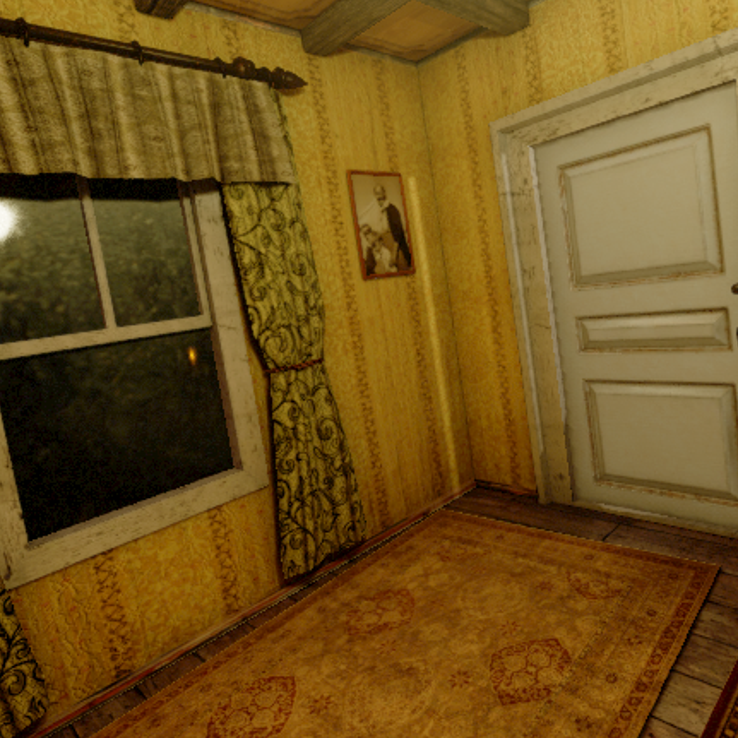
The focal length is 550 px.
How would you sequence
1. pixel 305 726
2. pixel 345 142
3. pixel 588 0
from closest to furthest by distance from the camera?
pixel 305 726
pixel 588 0
pixel 345 142

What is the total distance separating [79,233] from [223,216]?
596mm

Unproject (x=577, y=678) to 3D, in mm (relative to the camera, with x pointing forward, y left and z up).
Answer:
(1945, -750, -1091)

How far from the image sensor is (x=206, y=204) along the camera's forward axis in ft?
8.61

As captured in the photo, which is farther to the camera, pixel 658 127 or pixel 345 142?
pixel 345 142

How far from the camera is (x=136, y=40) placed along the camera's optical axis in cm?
243

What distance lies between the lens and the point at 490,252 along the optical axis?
132 inches

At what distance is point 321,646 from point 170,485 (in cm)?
97

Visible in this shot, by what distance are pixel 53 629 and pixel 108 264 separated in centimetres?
144

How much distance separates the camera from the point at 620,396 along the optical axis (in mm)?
2932

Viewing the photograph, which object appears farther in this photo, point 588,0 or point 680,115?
point 588,0

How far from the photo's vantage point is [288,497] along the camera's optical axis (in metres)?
2.82

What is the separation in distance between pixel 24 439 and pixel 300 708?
1.45 metres

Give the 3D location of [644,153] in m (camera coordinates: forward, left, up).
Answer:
(2.55, -1.40, 1.09)

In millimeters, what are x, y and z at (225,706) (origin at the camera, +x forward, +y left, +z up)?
(2239, 515, -1249)

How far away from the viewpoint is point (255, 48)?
2.77 meters

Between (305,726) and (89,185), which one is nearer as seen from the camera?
(305,726)

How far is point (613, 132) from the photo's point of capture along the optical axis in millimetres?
2632

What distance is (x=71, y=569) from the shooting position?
235 cm

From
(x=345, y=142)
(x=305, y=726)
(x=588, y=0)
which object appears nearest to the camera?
(x=305, y=726)

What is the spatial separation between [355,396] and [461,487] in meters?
1.13

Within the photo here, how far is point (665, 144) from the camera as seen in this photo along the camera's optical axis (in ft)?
8.09

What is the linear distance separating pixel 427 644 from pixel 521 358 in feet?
5.50
